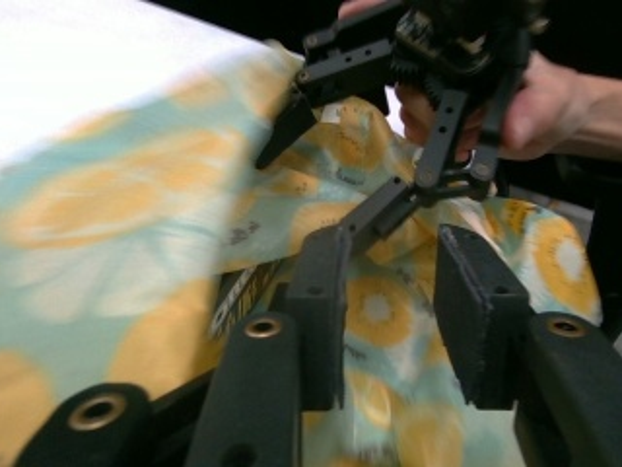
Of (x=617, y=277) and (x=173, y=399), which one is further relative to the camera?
(x=617, y=277)

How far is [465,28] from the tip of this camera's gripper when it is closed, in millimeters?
126

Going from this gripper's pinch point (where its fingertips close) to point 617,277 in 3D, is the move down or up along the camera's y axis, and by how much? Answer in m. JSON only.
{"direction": "down", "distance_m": 0.034}

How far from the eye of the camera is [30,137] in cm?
28.8

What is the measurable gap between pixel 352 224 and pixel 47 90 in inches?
11.13

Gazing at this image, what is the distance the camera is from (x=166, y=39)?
0.420m

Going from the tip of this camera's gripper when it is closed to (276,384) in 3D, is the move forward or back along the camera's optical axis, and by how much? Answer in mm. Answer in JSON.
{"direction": "back", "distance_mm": 54}

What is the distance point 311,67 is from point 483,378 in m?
0.173

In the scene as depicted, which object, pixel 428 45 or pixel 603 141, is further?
pixel 603 141

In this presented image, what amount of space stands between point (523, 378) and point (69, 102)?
35.1 centimetres

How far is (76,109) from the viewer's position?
1.043ft

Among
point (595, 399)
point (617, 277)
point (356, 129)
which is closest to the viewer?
point (595, 399)

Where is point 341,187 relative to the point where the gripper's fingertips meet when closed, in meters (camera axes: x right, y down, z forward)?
(-0.004, -0.032, 0.114)

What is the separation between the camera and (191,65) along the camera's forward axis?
1.298 feet

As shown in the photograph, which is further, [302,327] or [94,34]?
[94,34]

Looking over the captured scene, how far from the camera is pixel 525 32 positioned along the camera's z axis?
17.4 cm

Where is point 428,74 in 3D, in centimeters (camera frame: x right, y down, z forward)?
(5.5, -7.4, 19.2)

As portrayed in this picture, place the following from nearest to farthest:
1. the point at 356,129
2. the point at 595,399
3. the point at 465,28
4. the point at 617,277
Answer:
the point at 595,399 < the point at 465,28 < the point at 356,129 < the point at 617,277

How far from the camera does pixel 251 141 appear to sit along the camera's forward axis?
20.6 centimetres

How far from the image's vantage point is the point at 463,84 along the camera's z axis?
0.181m

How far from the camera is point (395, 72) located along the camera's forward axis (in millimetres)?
201

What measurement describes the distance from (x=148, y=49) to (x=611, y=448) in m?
0.444

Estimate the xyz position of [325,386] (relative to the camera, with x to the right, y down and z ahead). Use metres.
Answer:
(0.003, 0.026, 0.072)

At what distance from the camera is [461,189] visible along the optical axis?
0.549 feet

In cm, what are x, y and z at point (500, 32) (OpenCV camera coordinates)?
(8.0, -8.5, 17.1)

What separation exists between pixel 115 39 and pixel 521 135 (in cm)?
37.4
